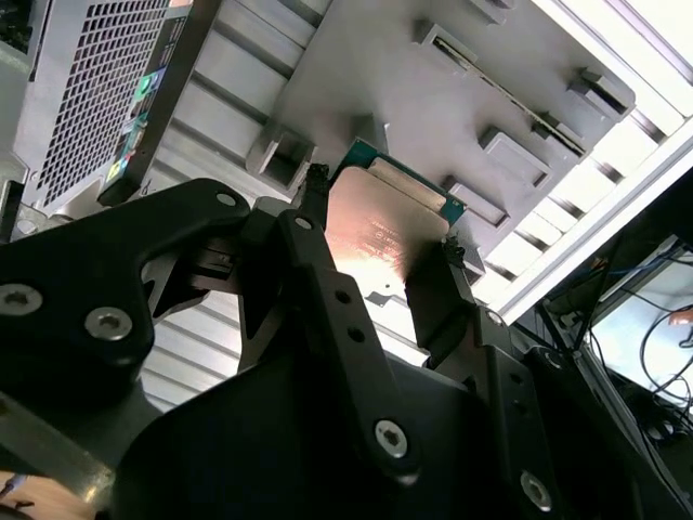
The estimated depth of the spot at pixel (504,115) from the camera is 12.3 inches.
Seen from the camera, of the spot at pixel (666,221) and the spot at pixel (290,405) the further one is the spot at pixel (666,221).
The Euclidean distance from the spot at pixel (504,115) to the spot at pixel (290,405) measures 11.9 inches.
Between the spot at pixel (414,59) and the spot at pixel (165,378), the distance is 16.5 inches.
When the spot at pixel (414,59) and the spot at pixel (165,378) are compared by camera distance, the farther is the spot at pixel (165,378).
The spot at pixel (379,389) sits 2.7 inches from the camera.
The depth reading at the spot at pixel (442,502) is 2.5 inches.
